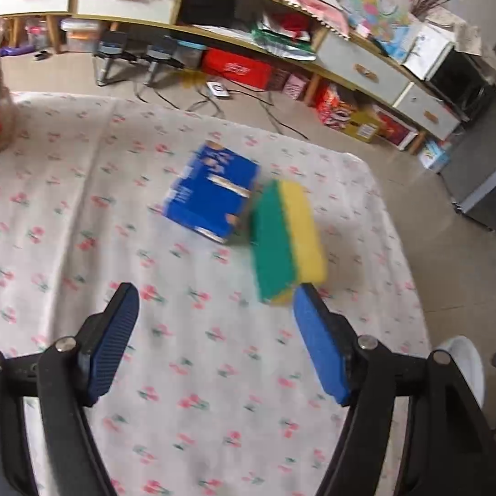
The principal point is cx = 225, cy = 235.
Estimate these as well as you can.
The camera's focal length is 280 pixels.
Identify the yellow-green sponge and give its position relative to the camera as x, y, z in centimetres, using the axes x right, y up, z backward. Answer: (5.1, -2.5, -18.8)
